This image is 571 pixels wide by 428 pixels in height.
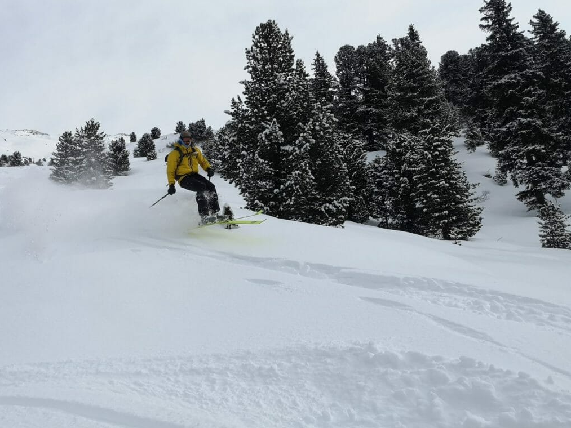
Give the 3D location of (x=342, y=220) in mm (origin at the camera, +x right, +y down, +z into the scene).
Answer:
(3107, 345, 18612)

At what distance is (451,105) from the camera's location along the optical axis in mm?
37349

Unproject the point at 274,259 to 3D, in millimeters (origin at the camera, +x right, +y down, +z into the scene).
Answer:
(-210, 853, 6410)

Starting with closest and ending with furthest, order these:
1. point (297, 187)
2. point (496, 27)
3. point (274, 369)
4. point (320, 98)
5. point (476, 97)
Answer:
point (274, 369) < point (297, 187) < point (320, 98) < point (496, 27) < point (476, 97)

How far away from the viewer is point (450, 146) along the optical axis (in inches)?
848

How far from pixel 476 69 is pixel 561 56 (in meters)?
17.3

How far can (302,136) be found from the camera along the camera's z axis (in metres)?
16.8

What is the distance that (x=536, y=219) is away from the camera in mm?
21466

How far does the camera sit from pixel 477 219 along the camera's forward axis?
72.1 ft

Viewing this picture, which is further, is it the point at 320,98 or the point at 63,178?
the point at 63,178

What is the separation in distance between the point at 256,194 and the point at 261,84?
623 cm

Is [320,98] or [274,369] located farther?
[320,98]

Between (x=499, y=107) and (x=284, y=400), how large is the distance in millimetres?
28824

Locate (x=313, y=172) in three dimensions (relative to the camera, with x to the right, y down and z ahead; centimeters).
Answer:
(153, -234, 1914)

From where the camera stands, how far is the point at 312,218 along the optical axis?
1856 cm

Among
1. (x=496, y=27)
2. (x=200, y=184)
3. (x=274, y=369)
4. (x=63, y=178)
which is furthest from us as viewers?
(x=63, y=178)

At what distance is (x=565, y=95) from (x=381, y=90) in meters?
19.3

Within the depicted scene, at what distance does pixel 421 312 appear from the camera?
4191 mm

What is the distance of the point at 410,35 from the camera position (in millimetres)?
41999

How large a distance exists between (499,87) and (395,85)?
1104 cm

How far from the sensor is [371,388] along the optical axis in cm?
274

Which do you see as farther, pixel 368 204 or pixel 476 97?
pixel 476 97

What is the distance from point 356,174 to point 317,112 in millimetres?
11562
